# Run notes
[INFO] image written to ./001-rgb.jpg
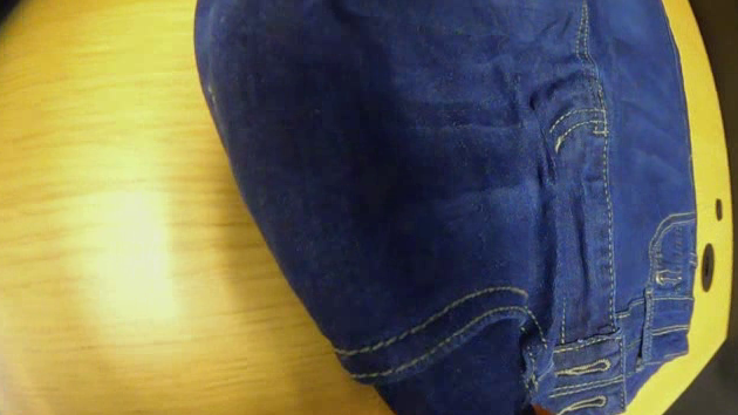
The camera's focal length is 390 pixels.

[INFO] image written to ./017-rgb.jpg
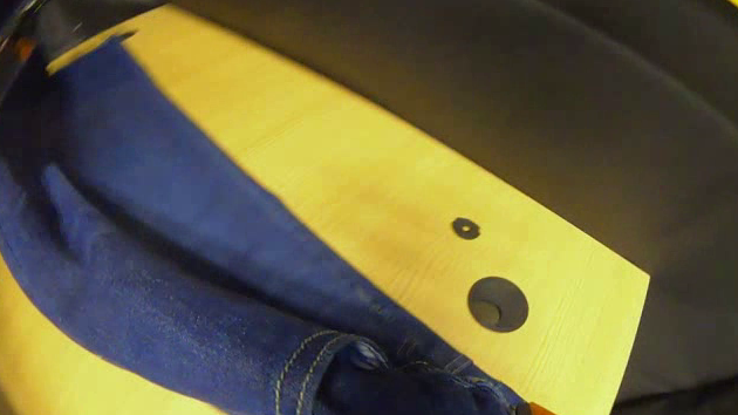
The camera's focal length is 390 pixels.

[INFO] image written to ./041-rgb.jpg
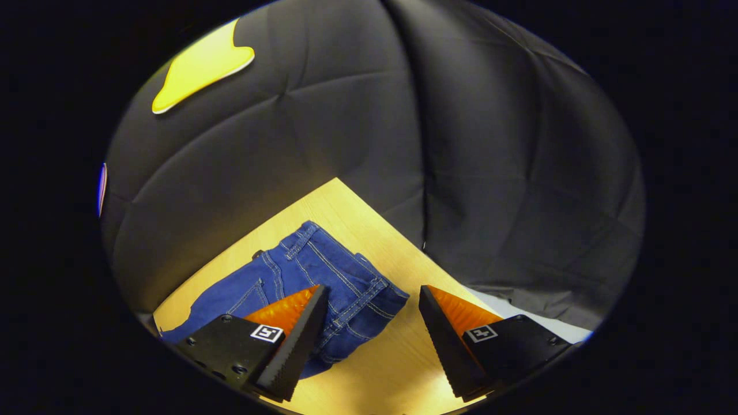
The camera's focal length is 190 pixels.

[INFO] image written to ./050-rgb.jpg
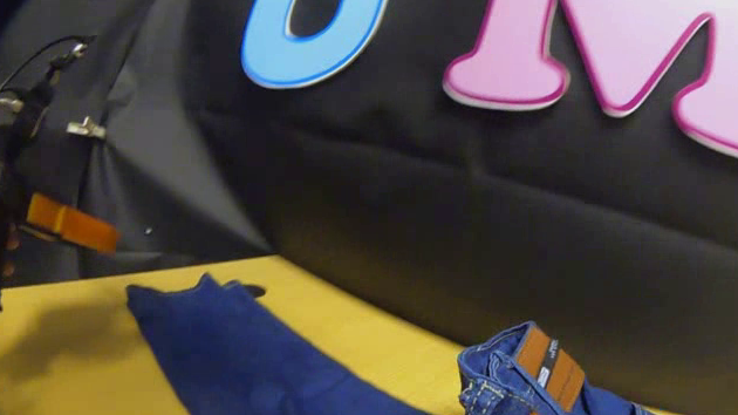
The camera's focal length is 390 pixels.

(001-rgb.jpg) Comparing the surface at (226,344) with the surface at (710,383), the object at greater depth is the surface at (710,383).
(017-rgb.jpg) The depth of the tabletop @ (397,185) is 45.8cm.
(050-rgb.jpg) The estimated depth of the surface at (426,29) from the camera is 39.0cm.
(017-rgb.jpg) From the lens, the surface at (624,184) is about 32.9cm away.
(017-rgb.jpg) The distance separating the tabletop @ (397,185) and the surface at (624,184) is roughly 26.5cm.
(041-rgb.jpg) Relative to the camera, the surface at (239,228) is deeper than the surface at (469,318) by 23.2cm.
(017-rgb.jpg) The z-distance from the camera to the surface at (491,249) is 41.6cm.
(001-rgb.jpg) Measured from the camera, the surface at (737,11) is 25.6cm away.
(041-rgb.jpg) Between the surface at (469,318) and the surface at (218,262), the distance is 47.3cm.
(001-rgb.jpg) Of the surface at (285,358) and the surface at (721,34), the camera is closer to the surface at (285,358).
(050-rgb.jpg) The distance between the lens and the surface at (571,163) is 31.7cm.
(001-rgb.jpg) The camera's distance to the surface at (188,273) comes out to 9.6cm.
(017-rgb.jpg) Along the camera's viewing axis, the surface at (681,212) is 29.7cm out.
